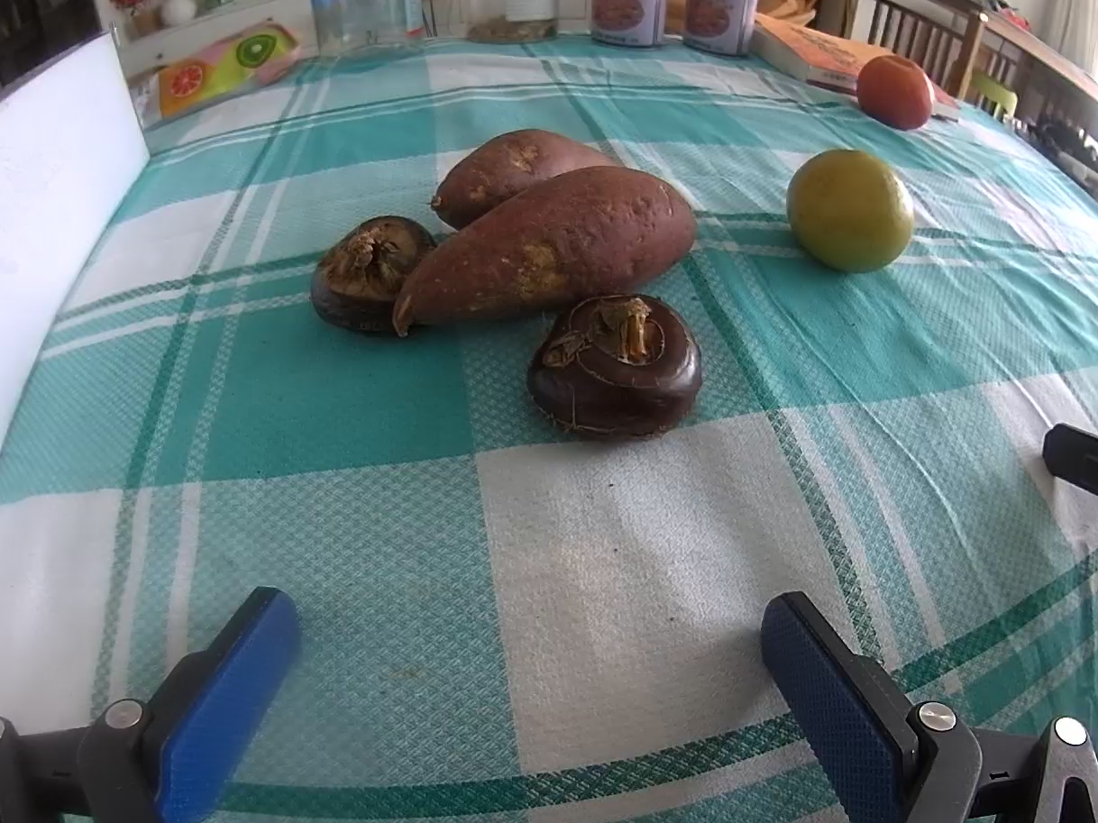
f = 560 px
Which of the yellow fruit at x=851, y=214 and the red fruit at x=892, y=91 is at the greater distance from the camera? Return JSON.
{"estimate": "red fruit"}

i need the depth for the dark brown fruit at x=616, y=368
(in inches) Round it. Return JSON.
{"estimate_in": 5}

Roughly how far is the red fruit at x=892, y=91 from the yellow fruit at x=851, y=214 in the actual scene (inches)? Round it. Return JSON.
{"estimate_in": 11}

